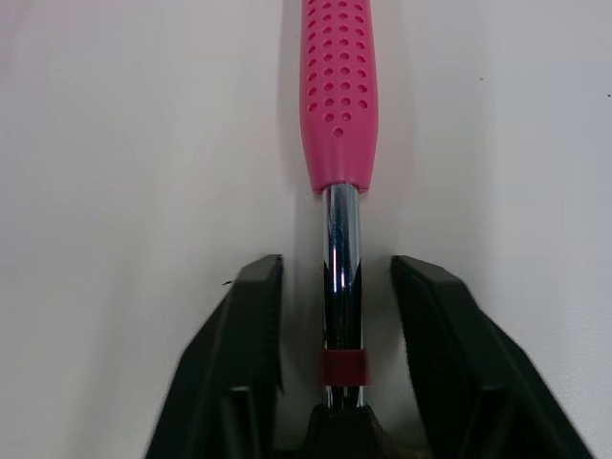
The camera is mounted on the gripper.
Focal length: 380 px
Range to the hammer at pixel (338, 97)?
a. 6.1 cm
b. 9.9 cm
b
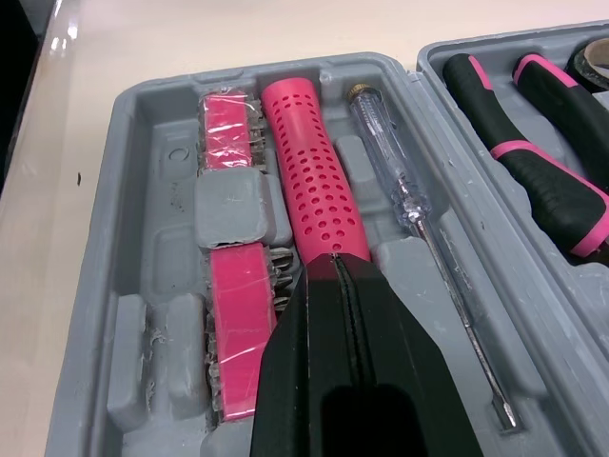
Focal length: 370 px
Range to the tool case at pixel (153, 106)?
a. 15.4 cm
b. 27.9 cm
a
